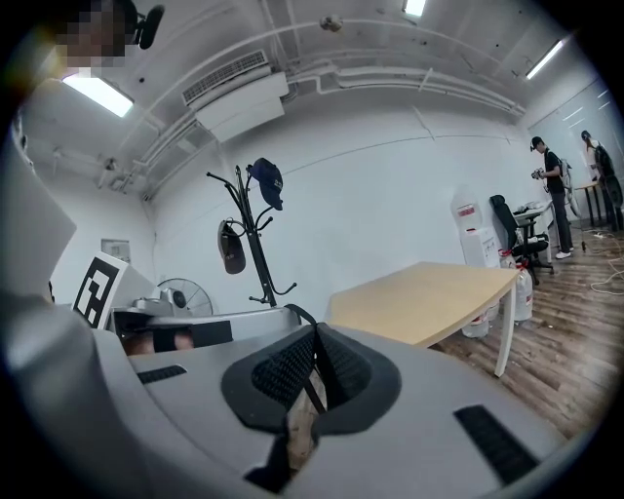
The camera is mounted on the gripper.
Is the spot at pixel x=224, y=302 more distant from the camera than 4 meters? Yes or no?

no

Tell me the distance from the viewpoint to the spot at pixel x=388, y=314. Use m.

0.71 meters

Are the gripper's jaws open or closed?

Mostly closed, with a narrow gap

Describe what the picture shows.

A wide fisheye view from a gripper in a white-walled room, with a black coat stand holding caps, a light wooden table, a water dispenser, an office chair and people standing on the right.

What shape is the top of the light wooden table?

Rectangular

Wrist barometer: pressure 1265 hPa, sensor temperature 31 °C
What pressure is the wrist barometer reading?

1265 hPa

Say the depth of the rack near x=255, y=249. Use m.

0.69 meters

Estimate the distance between the camera and the spot at pixel x=346, y=196. Use m.

1.51 meters

